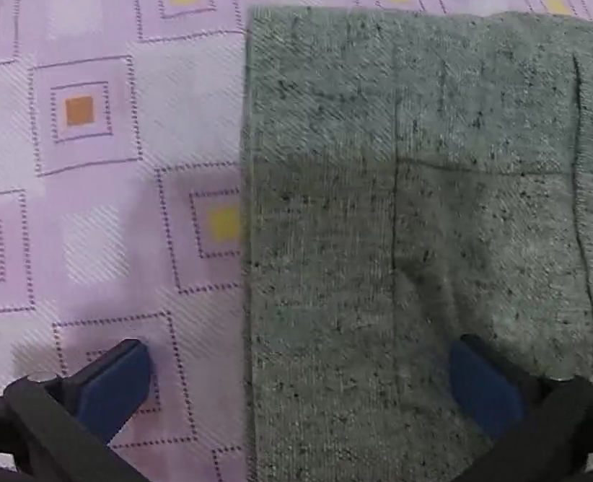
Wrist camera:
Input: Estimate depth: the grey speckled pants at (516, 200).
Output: 148 millimeters
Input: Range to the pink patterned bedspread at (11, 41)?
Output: 148 millimeters
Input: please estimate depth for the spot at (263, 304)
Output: 137 millimeters
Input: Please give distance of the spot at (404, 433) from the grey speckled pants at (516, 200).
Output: 74 millimeters
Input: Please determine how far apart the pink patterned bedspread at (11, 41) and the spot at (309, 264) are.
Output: 119 millimeters
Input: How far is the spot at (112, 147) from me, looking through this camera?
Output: 146 millimeters
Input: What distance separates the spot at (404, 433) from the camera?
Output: 134 millimeters
